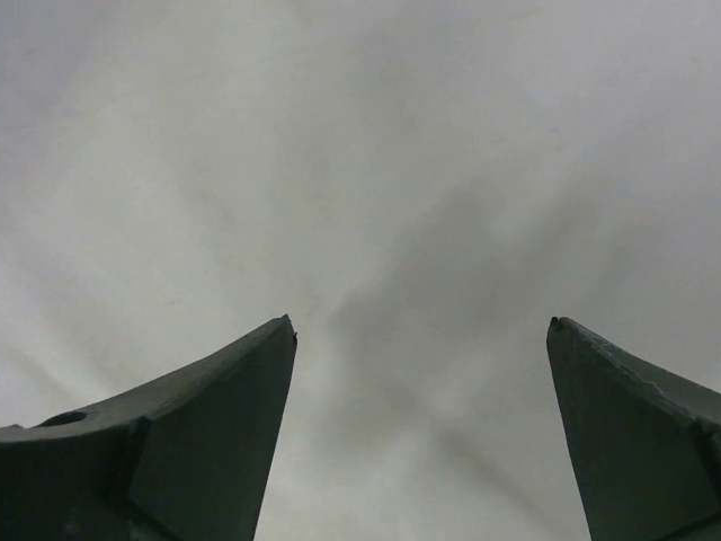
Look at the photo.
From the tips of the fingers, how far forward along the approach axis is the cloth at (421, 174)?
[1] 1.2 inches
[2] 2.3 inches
[2]

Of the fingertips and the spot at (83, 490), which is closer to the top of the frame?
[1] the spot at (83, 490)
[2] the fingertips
[2]

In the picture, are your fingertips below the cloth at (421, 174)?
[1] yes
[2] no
[1]

